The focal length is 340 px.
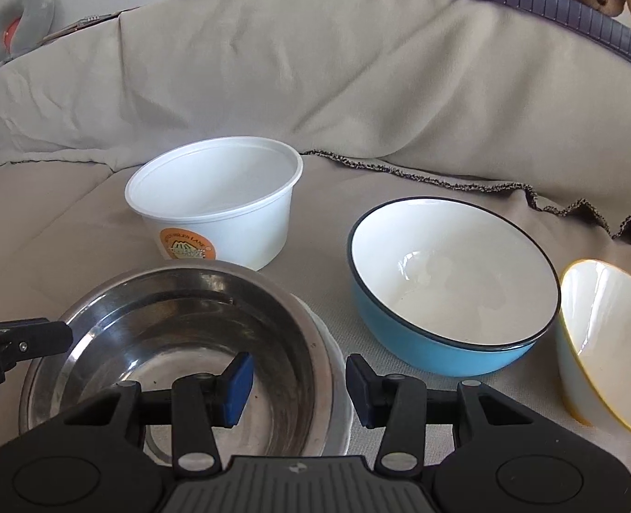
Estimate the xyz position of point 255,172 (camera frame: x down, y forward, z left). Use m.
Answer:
(-0.076, 0.306, 0.054)

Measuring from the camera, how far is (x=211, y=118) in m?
0.495

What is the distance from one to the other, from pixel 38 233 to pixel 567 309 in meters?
0.591

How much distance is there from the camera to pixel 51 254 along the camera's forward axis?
331 millimetres

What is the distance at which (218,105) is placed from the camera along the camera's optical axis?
1.587 feet

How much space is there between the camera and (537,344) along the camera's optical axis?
22.2 centimetres

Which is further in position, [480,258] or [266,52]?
[266,52]

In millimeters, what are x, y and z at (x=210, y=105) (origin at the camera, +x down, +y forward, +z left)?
(-237, 487, 160)

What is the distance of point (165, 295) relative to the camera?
17.9 centimetres

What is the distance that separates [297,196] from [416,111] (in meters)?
0.205

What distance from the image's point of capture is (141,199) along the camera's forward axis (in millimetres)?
253

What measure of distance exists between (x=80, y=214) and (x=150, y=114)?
8.75 inches

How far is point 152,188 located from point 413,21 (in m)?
0.382

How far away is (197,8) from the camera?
0.406 metres

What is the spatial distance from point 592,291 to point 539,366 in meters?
0.073

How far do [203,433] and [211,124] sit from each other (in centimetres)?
52.0

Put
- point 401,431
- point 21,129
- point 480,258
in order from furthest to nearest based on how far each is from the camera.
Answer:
point 21,129 → point 480,258 → point 401,431

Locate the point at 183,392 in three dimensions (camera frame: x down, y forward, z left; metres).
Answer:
(0.034, 0.079, 0.033)

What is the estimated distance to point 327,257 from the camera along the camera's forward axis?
0.302 m

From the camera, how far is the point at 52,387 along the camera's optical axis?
134 mm

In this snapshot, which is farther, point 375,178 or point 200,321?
point 375,178

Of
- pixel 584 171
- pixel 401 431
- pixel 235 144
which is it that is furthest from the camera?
pixel 584 171

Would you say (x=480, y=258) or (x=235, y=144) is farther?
(x=235, y=144)
